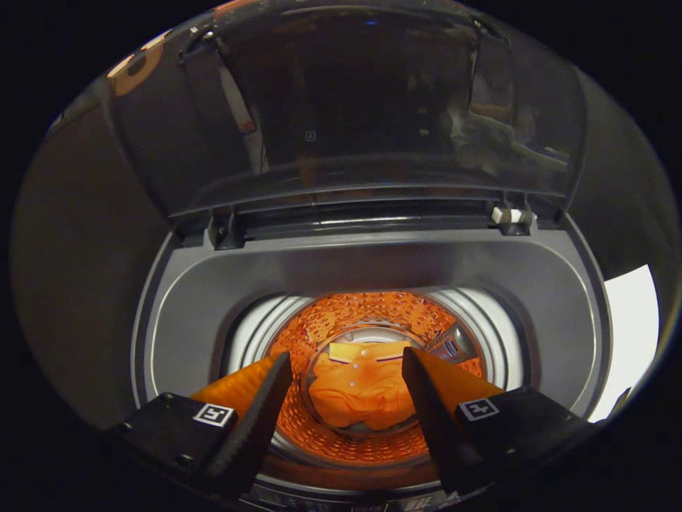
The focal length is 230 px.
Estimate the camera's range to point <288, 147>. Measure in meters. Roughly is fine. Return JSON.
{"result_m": 0.15}
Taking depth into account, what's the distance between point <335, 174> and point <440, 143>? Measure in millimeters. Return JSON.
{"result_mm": 86}
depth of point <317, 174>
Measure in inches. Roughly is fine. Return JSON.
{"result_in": 7}
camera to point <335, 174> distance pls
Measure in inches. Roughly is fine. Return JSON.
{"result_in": 7}
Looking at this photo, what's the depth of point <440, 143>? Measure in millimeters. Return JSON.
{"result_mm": 139}
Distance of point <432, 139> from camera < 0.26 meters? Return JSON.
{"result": true}
